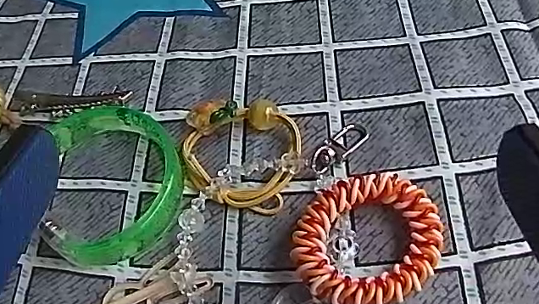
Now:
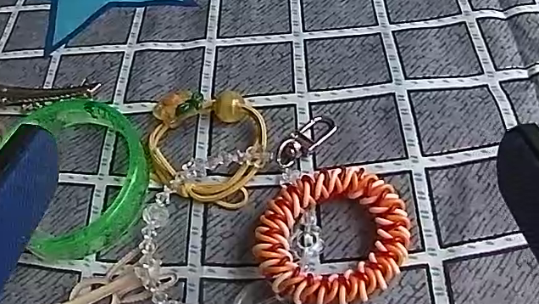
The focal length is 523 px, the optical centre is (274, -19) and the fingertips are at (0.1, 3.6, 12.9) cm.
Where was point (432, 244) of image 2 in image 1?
[463, 247]
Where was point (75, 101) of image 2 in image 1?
[107, 108]
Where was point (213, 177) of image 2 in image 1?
[248, 183]
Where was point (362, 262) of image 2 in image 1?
[397, 265]
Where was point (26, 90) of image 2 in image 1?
[56, 97]
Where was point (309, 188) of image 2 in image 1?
[346, 193]
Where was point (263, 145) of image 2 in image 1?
[297, 152]
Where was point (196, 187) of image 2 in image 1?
[231, 193]
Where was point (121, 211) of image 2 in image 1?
[156, 216]
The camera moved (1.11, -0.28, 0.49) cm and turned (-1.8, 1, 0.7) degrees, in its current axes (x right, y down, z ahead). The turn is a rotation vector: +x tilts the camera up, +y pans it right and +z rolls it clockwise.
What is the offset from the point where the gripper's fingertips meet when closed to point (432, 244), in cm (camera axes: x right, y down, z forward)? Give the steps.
In image 1: (463, 247)
Lens distortion: too large to triangulate
Depth ≈ 16.4 cm
Right of the camera ≈ 5.7 cm
Down from the camera ≈ 9.4 cm
From the fingertips = (right, down, depth) − fingertips = (5.7, 9.4, 16.4) − (0.1, 3.6, 12.9) = (5.6, 5.8, 3.5) cm
Between the fingers? no
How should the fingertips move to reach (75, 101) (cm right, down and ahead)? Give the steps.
In image 1: (107, 108)
Lens distortion: too large to triangulate
Depth ≈ 21.9 cm
Right of the camera ≈ -8.9 cm
Down from the camera ≈ 5.4 cm
From the fingertips = (right, down, depth) − fingertips = (-8.9, 5.4, 21.9) − (0.1, 3.6, 12.9) = (-9.0, 1.8, 9.0) cm
Between the fingers? no
